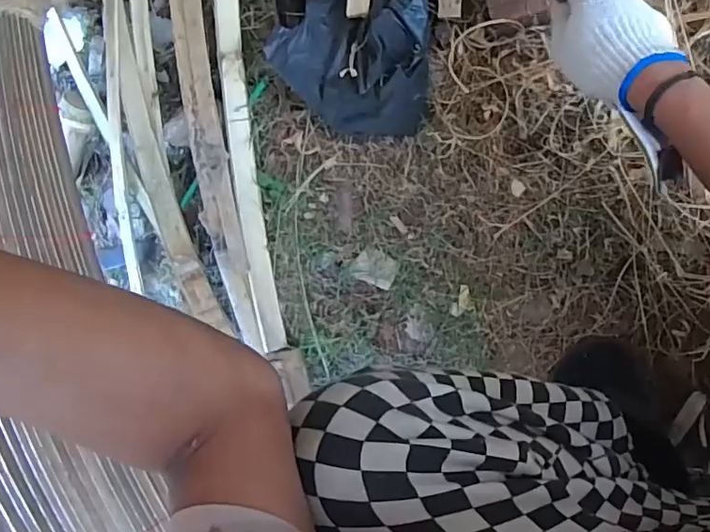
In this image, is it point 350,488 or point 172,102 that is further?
point 172,102

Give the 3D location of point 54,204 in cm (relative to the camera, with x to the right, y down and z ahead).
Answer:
(-39.8, -6.8, 67.9)

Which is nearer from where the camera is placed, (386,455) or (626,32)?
(386,455)

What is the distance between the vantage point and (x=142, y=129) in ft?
2.40

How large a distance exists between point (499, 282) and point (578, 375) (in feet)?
0.43

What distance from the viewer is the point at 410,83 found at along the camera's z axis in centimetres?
57.7

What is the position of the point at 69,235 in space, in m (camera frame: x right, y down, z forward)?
(-0.379, -0.030, 0.692)

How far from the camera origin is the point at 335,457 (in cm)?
28.9

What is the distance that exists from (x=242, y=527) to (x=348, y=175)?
47.7 centimetres

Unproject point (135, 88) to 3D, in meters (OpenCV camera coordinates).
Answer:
(-0.319, -0.235, 0.746)

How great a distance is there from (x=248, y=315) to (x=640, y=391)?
480mm

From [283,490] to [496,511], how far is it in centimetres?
11.9

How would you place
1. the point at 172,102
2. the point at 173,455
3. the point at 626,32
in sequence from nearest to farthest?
the point at 173,455
the point at 626,32
the point at 172,102

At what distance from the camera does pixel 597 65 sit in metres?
0.37

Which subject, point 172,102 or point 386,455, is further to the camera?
point 172,102

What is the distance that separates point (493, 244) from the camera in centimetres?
60.3

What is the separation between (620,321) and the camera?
1.841 ft

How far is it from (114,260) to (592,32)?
79.5cm

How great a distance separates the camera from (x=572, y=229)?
564 mm

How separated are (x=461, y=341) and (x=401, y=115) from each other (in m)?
0.26

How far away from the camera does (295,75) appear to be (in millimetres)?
634

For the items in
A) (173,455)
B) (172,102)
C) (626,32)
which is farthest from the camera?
(172,102)

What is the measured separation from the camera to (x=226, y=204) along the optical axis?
70.5cm
